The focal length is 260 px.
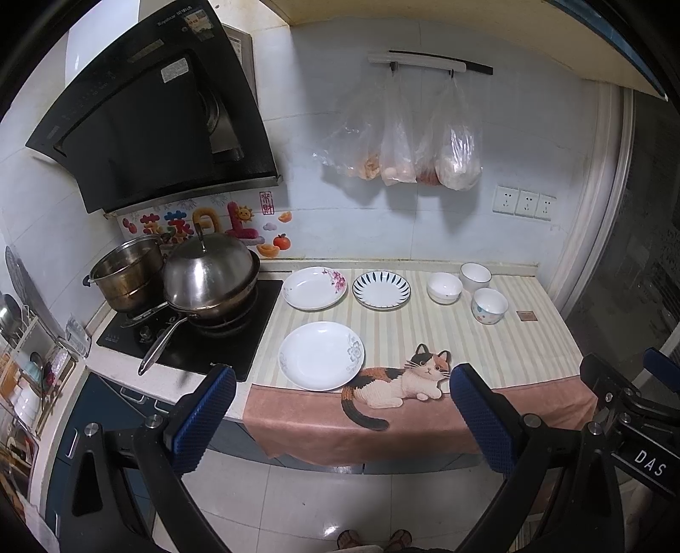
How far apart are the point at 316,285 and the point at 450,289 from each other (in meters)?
0.427

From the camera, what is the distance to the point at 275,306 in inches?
31.01

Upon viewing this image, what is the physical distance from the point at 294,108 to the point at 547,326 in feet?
3.264

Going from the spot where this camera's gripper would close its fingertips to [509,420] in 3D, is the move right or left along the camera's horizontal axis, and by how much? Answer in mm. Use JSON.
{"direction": "right", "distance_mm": 59}

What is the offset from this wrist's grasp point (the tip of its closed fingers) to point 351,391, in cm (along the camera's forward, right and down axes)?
(42.5, 2.0, 19.7)

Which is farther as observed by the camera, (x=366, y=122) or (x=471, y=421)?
(x=366, y=122)

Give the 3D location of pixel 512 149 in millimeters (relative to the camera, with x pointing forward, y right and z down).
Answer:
(577, 507, -415)

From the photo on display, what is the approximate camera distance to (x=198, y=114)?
392mm

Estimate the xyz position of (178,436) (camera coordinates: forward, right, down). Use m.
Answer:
(0.065, -0.055, 0.050)

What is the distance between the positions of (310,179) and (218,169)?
27.4 cm

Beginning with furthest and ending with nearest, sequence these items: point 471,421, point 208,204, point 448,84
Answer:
point 208,204, point 448,84, point 471,421

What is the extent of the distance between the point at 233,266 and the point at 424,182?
0.559m

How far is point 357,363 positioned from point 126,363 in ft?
2.376

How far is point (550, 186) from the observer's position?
24.41 inches

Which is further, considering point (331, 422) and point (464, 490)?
point (464, 490)

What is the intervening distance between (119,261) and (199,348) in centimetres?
51.5

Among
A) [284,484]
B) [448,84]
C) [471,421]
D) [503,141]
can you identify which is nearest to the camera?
[471,421]

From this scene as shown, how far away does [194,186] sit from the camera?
0.655 meters

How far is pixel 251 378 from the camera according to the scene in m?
0.584

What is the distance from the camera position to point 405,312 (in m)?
0.744

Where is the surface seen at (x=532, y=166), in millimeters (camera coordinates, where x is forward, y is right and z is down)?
(596, 598, -383)

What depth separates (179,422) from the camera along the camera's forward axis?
0.233 ft

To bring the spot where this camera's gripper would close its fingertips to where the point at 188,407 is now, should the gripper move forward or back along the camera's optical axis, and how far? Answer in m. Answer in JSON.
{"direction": "back", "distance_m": 0.051}

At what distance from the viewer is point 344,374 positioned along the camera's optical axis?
1.943 feet

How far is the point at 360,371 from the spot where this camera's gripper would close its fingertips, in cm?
49.6

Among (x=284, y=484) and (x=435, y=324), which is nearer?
(x=435, y=324)

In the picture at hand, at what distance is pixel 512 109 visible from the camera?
0.496 m
